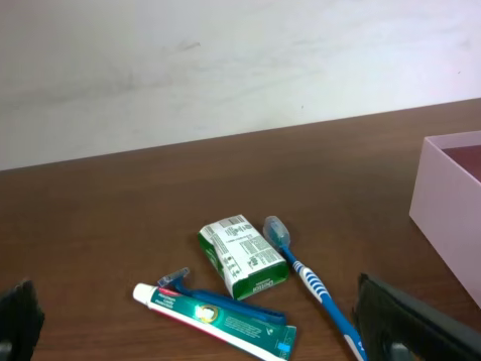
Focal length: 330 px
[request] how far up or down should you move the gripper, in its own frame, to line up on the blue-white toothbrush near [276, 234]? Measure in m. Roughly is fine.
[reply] 0.13m down
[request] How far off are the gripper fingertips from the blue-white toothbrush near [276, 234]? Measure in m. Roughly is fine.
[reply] approx. 0.25m
